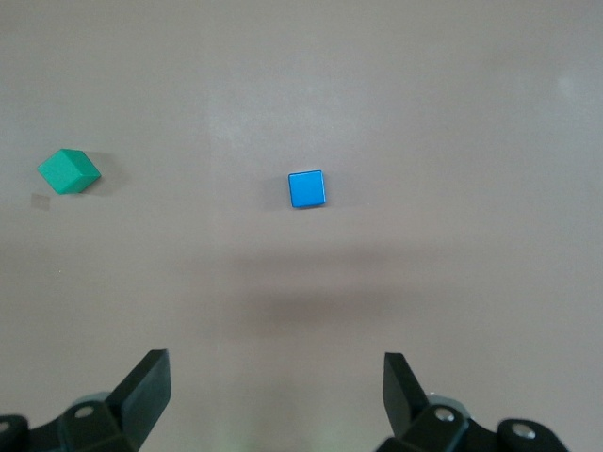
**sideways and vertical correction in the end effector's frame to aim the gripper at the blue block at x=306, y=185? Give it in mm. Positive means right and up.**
+18, +77

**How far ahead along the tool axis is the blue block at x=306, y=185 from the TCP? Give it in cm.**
38.0

